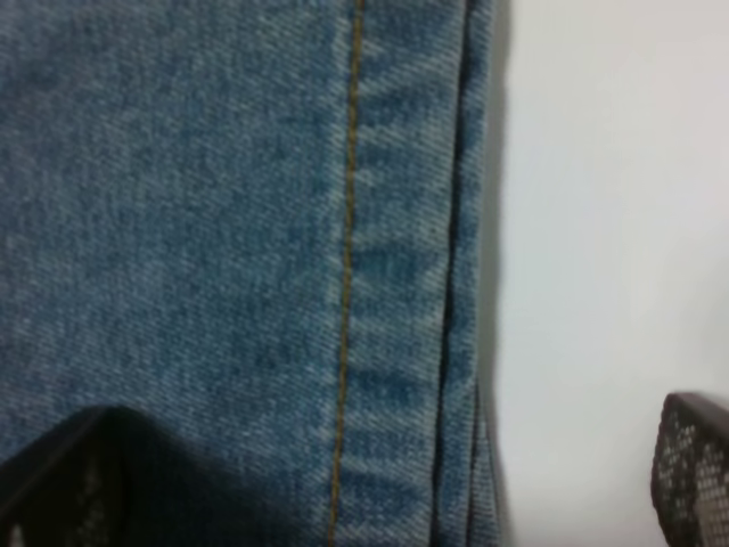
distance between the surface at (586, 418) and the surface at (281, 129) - 0.074 m
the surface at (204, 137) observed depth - 0.118 m
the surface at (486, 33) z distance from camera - 0.115 m
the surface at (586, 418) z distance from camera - 0.125 m
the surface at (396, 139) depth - 0.118 m
